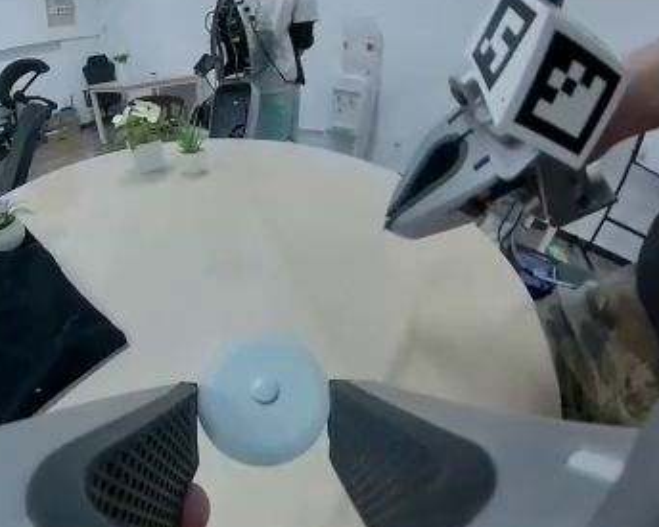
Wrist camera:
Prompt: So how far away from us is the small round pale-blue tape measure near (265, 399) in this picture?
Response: 11.3 centimetres.

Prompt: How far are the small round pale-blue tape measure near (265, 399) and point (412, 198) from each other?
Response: 18.8 centimetres.

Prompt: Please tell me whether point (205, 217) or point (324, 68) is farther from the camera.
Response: Point (324, 68).

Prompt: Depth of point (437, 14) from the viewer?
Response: 178.9 centimetres.

